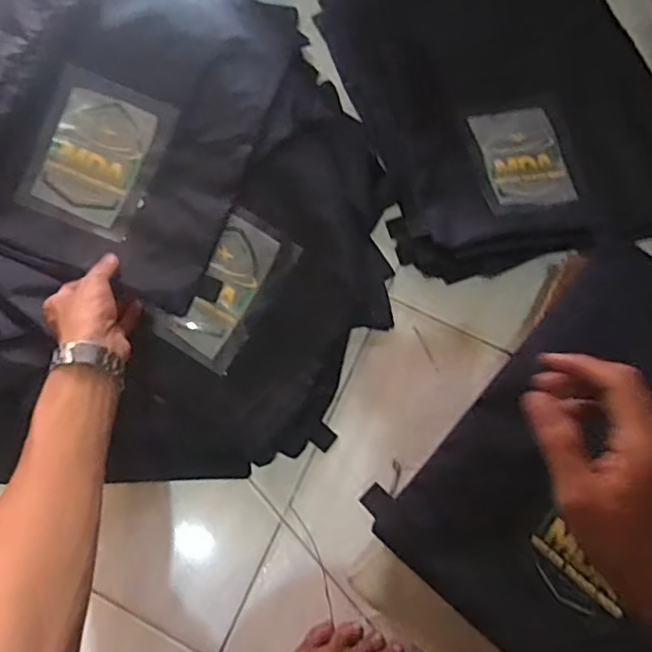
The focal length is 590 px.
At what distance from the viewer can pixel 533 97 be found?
27.88 inches

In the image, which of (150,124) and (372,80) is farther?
(372,80)

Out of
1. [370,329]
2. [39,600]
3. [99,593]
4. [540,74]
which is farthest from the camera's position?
[540,74]

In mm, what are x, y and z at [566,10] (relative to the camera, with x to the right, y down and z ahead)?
(277, -370, 692)

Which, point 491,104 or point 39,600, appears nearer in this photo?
point 39,600

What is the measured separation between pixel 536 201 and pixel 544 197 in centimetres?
1.1

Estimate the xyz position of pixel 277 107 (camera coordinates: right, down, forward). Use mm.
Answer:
(-52, -226, 590)

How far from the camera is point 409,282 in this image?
25.95 inches

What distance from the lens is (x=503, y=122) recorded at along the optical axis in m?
0.70

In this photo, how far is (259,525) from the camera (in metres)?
0.59

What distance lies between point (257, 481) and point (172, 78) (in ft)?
1.38

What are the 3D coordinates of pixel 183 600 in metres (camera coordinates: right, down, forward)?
(-0.137, 0.257, 0.566)

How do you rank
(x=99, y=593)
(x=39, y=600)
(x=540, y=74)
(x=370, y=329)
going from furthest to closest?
(x=540, y=74) → (x=370, y=329) → (x=99, y=593) → (x=39, y=600)

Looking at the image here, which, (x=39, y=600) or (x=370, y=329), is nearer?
(x=39, y=600)

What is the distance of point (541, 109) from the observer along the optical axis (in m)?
0.71

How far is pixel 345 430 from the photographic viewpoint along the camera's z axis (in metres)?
0.61

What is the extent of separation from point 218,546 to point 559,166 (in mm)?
555

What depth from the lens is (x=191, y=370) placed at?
22.50 inches

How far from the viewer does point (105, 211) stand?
579 millimetres

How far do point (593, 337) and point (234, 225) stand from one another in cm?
40.8

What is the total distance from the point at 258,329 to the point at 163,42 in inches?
12.31

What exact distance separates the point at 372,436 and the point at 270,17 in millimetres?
489

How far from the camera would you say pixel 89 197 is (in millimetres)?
580
